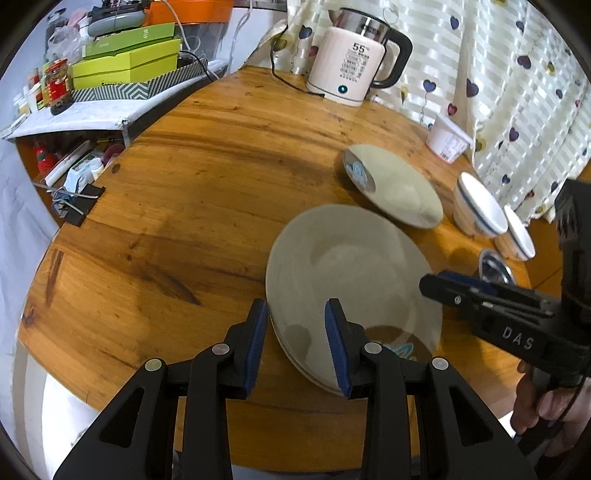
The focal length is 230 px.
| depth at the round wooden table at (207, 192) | 7.6 inches |
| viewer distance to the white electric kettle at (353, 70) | 14.2 inches |
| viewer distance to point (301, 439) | 4.2 inches |
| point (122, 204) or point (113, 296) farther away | Point (122, 204) |
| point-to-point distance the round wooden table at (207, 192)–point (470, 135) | 30.6 inches |
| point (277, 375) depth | 5.0 inches |
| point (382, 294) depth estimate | 6.0 inches |
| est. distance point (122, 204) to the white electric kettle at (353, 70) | 18.9 inches |
